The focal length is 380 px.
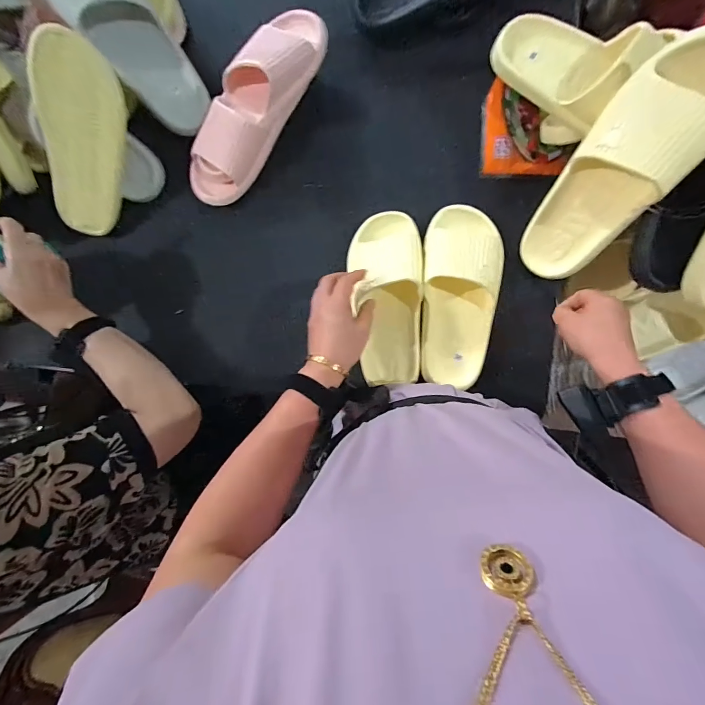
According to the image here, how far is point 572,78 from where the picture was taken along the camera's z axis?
1.505 ft

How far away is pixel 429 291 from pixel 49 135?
1.808ft

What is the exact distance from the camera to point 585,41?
44.9cm

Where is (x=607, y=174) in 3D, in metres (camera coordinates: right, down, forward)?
(0.285, -0.198, 0.424)

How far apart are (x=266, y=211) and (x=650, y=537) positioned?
22.82 inches

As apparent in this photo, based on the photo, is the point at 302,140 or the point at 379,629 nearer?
the point at 379,629

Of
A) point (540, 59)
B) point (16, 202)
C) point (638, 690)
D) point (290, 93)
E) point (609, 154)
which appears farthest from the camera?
point (16, 202)

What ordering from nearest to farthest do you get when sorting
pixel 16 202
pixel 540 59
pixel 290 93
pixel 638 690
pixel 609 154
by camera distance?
1. pixel 638 690
2. pixel 609 154
3. pixel 540 59
4. pixel 290 93
5. pixel 16 202

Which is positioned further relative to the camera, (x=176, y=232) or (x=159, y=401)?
(x=176, y=232)

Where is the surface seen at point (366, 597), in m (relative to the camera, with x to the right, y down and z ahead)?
(0.007, 0.111, 0.171)

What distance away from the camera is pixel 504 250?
0.524m

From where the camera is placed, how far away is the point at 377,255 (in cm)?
52.0

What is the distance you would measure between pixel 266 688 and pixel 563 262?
52.0 cm

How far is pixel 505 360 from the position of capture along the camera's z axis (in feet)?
1.710

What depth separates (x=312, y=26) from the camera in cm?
53.3

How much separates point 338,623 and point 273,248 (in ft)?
1.751

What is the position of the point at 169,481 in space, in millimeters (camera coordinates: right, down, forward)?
(-325, 229, 675)

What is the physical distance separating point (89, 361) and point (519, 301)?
0.586m

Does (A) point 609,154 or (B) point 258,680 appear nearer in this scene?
(B) point 258,680

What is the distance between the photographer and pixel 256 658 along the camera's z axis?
166 mm

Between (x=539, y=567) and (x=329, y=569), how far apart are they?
0.332 feet

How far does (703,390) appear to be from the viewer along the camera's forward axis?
0.576 meters

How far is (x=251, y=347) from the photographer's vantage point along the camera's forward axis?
0.623 meters
